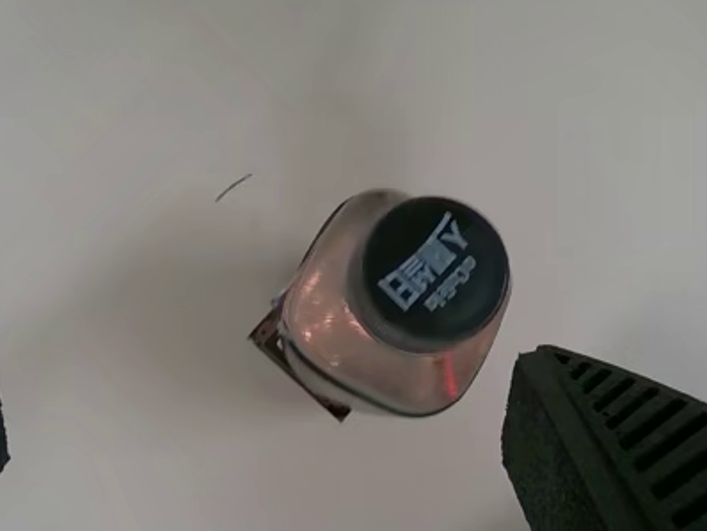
Q: Let me know the depth of the spot at (393,182).
A. 35.9 cm
B. 154.8 cm
C. 58.4 cm
D. 95.1 cm
A: A. 35.9 cm
Q: Distance of the spot at (473,329) relative to the spot at (544,22)?
A. 9.9 cm
B. 16.2 cm
C. 26.5 cm
D. 6.1 cm
A: C. 26.5 cm
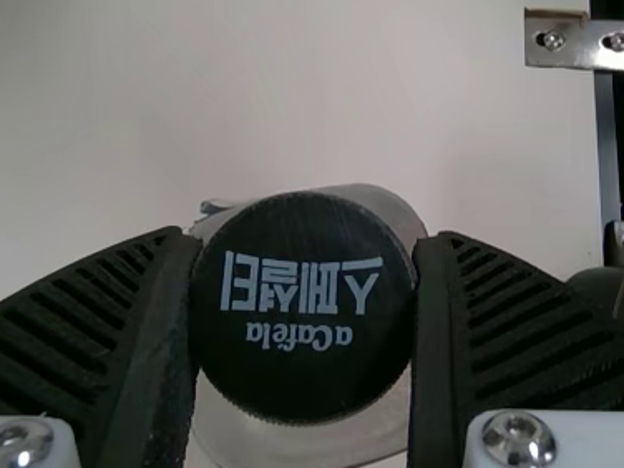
Q: Let me know the depth of the spot at (277,390).
A. 22.5 cm
B. 11.0 cm
C. 5.4 cm
D. 45.8 cm
A: B. 11.0 cm
Q: Distance of the spot at (176,15) relative to the spot at (221,374)?
A. 21.6 cm
B. 32.2 cm
C. 48.0 cm
A: B. 32.2 cm
